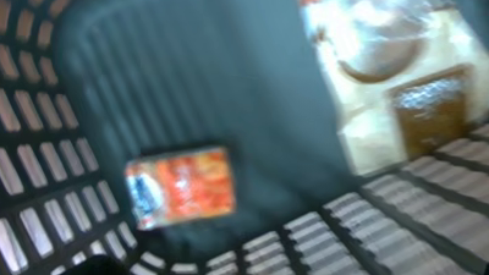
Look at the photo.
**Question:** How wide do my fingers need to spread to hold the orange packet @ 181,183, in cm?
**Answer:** 5.2

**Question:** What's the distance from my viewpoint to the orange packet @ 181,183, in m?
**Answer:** 0.302

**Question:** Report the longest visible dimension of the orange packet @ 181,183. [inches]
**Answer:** 3.0

